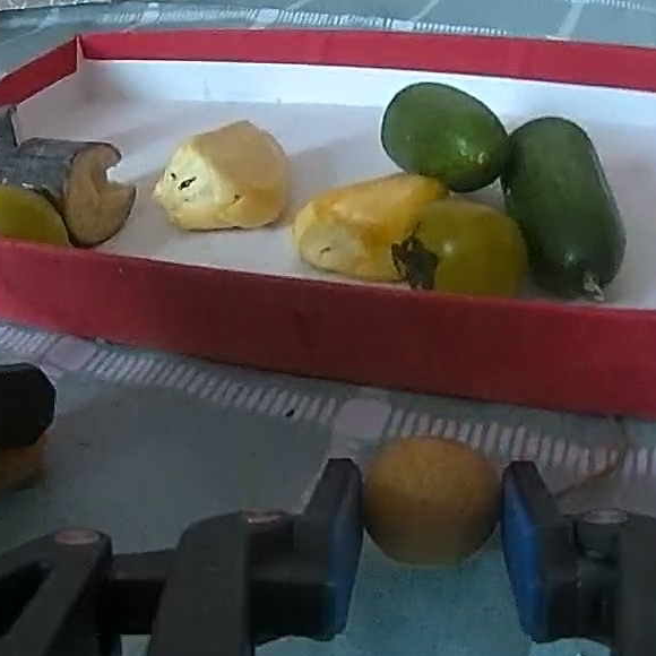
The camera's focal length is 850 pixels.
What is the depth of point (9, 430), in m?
0.17
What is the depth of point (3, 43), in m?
0.51
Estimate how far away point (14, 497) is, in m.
0.18
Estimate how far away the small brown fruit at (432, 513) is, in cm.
14.3
